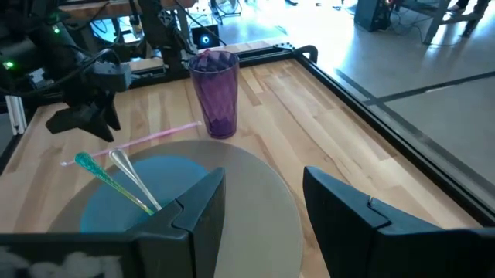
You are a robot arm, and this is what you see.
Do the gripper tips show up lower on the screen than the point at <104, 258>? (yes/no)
No
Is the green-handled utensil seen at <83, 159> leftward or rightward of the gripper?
Left
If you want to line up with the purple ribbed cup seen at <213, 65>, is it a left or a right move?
Left
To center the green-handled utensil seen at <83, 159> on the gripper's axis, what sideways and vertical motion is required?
24.0 cm to the left, then 9.8 cm down
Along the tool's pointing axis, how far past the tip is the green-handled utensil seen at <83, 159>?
Approximately 22.3 cm
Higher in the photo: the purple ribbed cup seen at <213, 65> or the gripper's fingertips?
The purple ribbed cup seen at <213, 65>
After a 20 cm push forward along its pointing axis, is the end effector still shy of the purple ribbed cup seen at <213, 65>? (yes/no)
Yes
